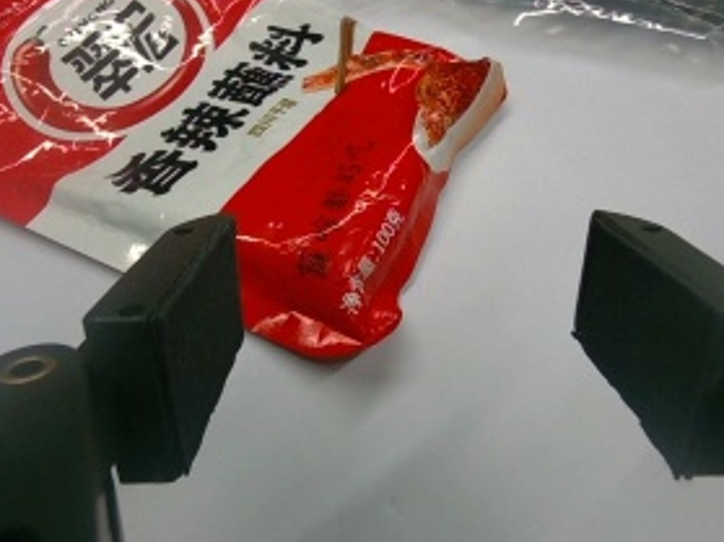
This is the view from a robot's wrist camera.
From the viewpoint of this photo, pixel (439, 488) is 14.4 cm away.
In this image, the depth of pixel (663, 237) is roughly 9.3 cm.
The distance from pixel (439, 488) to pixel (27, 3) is 22.8 cm.
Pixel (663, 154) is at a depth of 22.1 cm.
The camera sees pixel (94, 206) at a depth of 18.2 cm.
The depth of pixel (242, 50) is 23.3 cm.
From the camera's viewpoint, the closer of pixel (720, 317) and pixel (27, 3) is pixel (720, 317).
